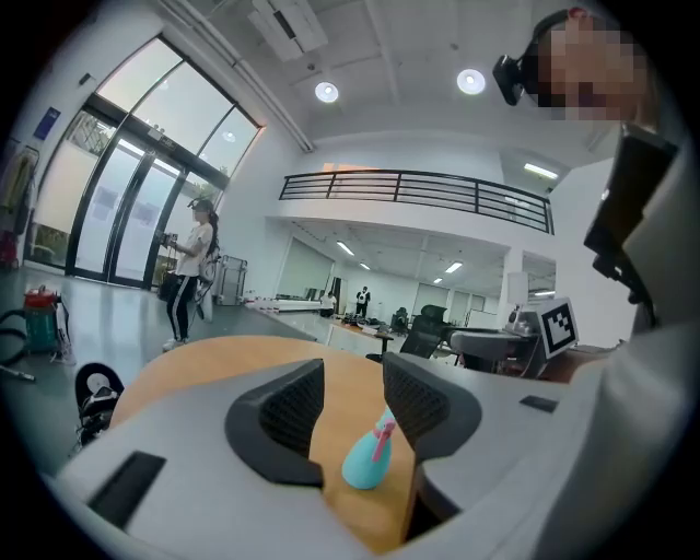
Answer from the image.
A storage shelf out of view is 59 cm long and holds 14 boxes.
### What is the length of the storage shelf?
59 cm

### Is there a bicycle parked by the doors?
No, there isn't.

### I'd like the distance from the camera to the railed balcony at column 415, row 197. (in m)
2.75

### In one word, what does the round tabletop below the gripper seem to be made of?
Wood

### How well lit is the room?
It is brightly lit, with ceiling lights on and daylight coming through the glass.

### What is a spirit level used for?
It is used to check whether a surface is perfectly horizontal or vertical.

